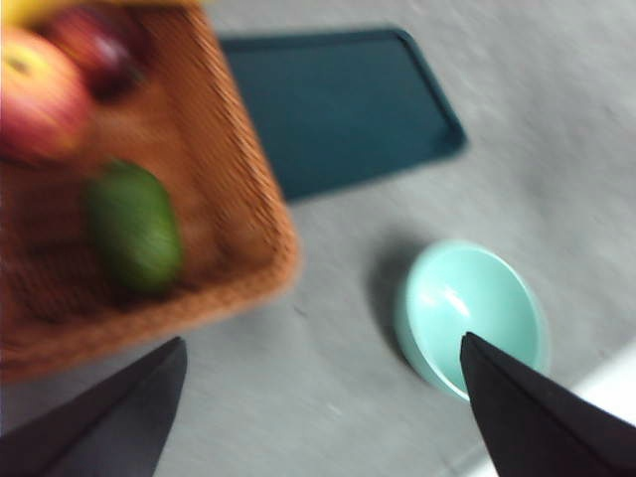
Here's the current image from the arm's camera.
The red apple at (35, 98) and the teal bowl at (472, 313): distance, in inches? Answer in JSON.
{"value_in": 14.2}
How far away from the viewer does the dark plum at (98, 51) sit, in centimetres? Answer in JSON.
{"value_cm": 29.7}
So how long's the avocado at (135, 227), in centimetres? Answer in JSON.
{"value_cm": 8.7}
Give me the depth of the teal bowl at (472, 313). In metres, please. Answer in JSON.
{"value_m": 0.404}
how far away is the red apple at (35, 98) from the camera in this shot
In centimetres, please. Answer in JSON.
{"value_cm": 25.6}
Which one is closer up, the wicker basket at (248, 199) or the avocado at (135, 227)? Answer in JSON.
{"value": "avocado"}
